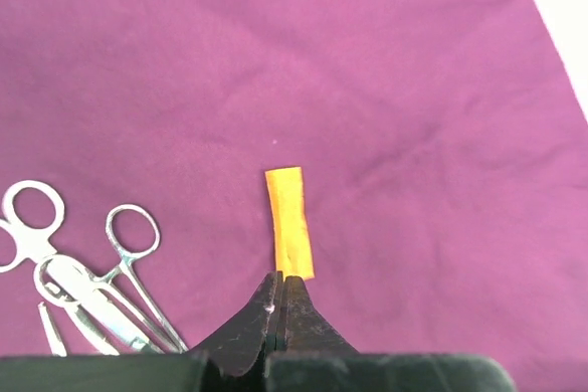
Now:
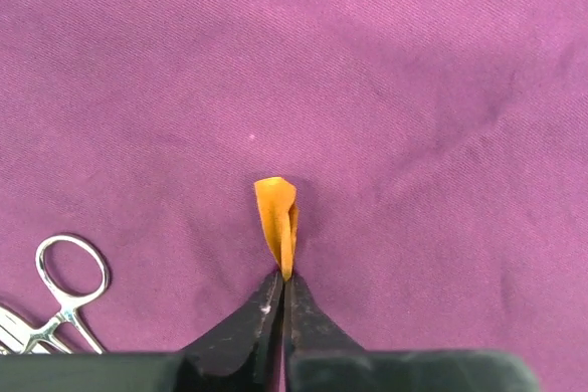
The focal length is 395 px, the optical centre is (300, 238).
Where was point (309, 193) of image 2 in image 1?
[311, 181]
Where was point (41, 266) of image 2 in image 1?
[108, 229]
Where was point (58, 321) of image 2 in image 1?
[116, 272]
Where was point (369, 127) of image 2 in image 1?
[353, 139]
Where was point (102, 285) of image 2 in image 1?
[153, 245]
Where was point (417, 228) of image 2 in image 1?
[382, 209]
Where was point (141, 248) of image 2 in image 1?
[187, 217]
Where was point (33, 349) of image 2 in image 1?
[92, 294]
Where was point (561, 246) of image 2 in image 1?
[471, 224]
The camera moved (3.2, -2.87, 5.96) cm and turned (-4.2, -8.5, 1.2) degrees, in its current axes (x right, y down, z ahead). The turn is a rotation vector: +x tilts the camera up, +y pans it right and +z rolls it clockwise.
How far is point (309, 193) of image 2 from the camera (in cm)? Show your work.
Same point in image 1: (311, 181)
Lens distortion: small
Without the rotation = (311, 181) rotated by (4.2, 8.5, -1.2) degrees = (369, 149)
Disparity in x = 369 - 309 = 60 px
Pixels from centre = 369 - 300 = 69 px
Depth = (focal length * move right - pixels from centre * move ahead) / disparity = (395 * 3.2 - 69 * 5.96) / 60 = (1264 - 411.24) / 60 = 852.76 / 60 = 14.2 cm
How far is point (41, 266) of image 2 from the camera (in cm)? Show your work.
Same point in image 1: (108, 229)
Lens distortion: small
Without the rotation = (108, 229) rotated by (4.2, 8.5, -1.2) degrees = (175, 204)
Disparity in x = 175 - 41 = 134 px
Pixels from centre = 175 - 300 = -125 px
Depth = (focal length * move right - pixels from centre * move ahead) / disparity = (395 * 3.2 - (-125) * 5.96) / 134 = (1264 - (-745)) / 134 = 2009 / 134 = 15.0 cm
